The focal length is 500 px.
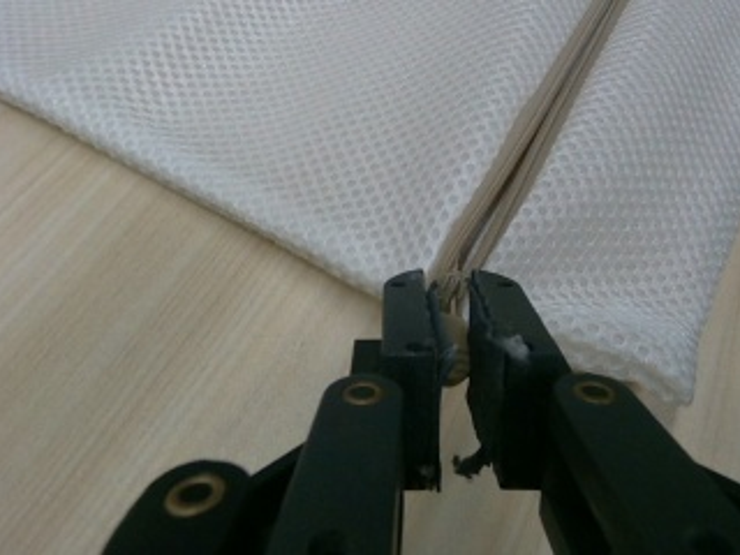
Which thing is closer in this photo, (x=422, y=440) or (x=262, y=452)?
(x=422, y=440)

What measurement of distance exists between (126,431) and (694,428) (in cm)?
15.4

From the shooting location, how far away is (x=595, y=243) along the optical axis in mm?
142

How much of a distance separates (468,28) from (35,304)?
6.93 inches

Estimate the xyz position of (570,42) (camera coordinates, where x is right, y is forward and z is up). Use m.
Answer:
(0.075, 0.181, 0.088)

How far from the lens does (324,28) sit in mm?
196

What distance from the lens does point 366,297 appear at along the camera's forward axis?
0.15 meters

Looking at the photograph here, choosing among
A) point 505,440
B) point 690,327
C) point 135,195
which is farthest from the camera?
point 135,195

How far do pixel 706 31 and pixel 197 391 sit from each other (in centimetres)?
22.3

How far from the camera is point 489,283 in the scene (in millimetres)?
100

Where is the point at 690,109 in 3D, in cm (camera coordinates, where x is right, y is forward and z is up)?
(11.3, 16.7, 5.9)

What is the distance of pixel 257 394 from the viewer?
14.0 cm

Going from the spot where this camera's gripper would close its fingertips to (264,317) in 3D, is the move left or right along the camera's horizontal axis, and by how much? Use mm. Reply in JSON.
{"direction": "left", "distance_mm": 49}

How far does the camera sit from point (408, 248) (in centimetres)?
14.4

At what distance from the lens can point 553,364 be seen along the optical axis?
73 mm

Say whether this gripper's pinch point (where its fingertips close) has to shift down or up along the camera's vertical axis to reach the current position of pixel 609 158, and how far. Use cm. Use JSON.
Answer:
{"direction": "up", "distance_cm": 4.4}

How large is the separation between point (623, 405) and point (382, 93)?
146 millimetres

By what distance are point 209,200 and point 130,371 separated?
0.183 feet

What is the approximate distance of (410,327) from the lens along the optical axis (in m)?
0.09

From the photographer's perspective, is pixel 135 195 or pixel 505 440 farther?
pixel 135 195

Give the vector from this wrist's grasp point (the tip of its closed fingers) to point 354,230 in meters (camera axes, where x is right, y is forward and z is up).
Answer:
(-0.023, 0.042, 0.021)

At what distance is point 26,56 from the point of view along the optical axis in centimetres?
18.5

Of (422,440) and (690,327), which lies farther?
(690,327)

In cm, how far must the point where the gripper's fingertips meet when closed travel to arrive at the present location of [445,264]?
2.9

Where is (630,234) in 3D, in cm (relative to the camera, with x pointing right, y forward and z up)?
(7.9, 14.6, 1.3)

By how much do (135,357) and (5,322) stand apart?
0.04 metres

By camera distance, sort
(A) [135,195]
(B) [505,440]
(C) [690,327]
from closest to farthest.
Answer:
1. (B) [505,440]
2. (C) [690,327]
3. (A) [135,195]
